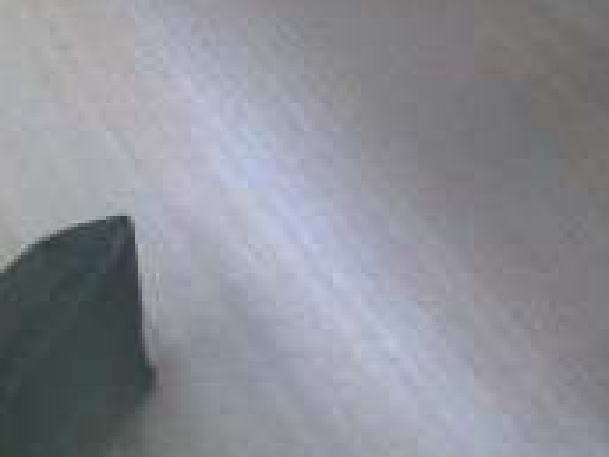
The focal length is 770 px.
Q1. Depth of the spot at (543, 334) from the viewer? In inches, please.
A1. I'd estimate 4.0in.

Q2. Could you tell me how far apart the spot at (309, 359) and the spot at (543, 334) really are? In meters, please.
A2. I'd say 0.032m.

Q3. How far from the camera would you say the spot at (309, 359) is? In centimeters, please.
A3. About 10.4cm from the camera.

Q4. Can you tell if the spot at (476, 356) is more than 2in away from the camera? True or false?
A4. True.

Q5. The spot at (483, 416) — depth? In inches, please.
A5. Around 3.9in.

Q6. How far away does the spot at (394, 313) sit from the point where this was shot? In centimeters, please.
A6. Estimated at 10.6cm.

